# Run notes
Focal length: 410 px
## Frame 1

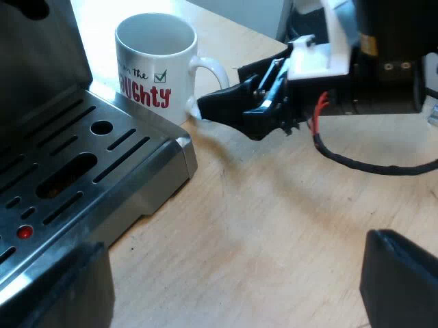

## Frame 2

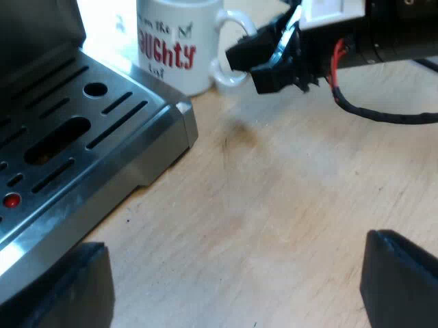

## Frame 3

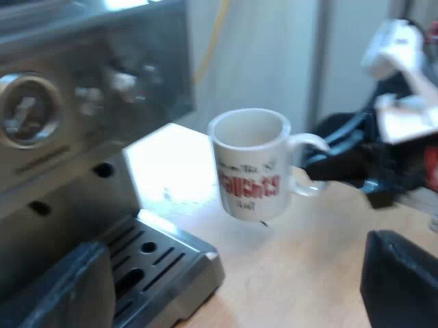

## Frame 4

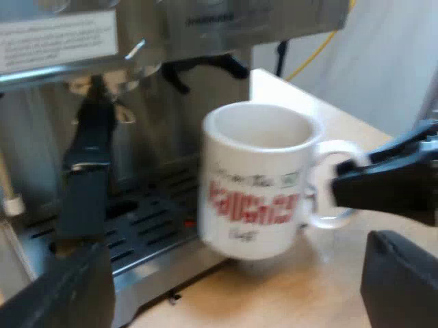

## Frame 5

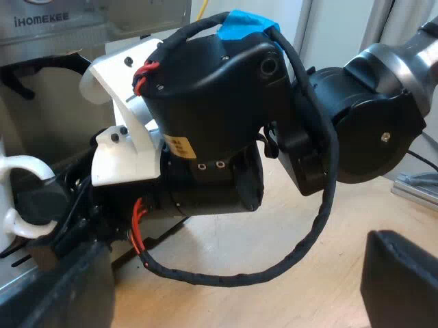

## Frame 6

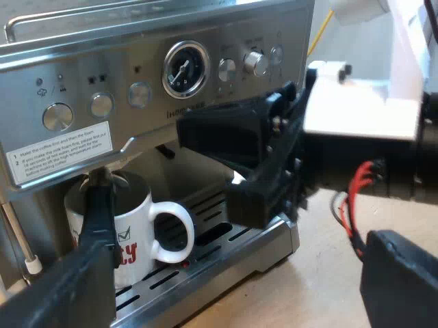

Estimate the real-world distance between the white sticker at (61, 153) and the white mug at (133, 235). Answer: Approximately 5.4in.
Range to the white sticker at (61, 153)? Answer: Approximately 11.0in.
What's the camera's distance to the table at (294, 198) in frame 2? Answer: Approximately 14.6in.
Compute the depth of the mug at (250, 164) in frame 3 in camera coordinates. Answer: Approximately 15.2in.
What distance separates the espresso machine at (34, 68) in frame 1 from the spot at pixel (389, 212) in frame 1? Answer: Approximately 13.8in.
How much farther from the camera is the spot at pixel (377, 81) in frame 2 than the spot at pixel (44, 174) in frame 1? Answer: 6.6in.
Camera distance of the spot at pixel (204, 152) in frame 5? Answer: Approximately 8.7in.
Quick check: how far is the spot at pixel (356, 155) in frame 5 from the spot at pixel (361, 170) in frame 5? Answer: Approximately 0.5in.
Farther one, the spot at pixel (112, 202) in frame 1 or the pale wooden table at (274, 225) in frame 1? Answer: The pale wooden table at (274, 225) in frame 1.
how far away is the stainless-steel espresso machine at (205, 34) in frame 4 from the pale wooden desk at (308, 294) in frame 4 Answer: Approximately 10.6in.
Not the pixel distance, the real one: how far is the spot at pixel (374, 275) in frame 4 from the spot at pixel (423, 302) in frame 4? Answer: Approximately 0.9in.
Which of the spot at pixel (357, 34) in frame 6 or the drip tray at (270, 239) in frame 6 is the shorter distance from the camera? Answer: The drip tray at (270, 239) in frame 6.
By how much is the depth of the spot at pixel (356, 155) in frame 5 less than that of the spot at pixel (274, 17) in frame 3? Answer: 40.5in.
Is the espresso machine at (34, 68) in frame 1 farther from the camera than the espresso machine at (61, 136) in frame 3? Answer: Yes.
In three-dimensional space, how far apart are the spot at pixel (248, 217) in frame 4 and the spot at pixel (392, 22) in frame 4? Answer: Approximately 47.3in.
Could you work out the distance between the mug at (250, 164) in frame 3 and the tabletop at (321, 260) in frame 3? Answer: Approximately 8.4in.
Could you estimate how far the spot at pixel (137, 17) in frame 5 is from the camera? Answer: Approximately 12.8in.
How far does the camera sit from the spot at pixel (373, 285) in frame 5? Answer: Approximately 4.5in.
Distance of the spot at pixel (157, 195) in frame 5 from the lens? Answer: Approximately 10.4in.
